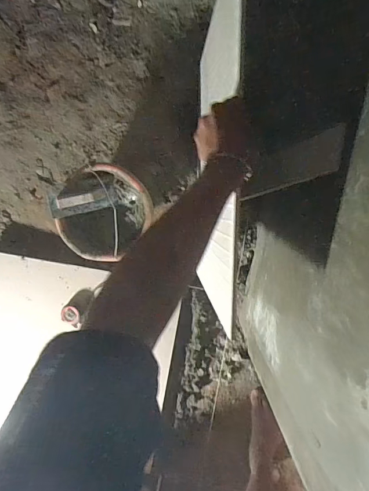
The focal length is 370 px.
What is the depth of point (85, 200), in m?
0.953
